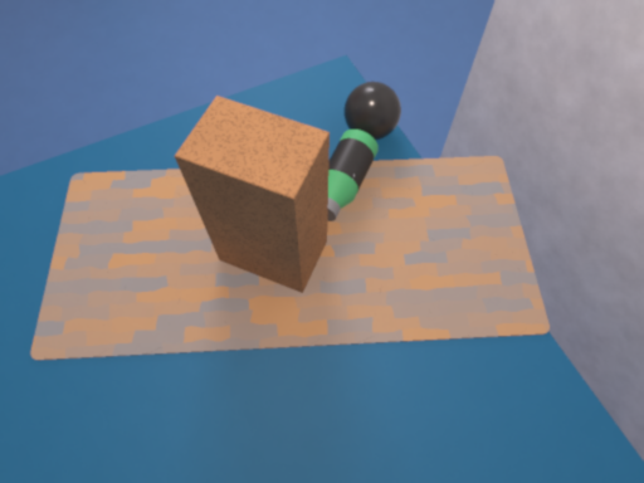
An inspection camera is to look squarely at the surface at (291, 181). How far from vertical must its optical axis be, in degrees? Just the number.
0
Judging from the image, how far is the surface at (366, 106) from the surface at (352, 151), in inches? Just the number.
2.4
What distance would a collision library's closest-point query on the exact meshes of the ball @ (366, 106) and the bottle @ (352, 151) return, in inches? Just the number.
0.4
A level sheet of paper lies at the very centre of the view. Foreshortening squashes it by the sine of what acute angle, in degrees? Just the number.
62
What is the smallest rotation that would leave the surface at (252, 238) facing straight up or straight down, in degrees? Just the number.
90
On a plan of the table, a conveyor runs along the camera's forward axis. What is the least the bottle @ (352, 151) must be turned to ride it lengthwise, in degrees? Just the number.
24
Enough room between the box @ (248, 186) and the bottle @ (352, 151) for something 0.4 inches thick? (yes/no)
yes
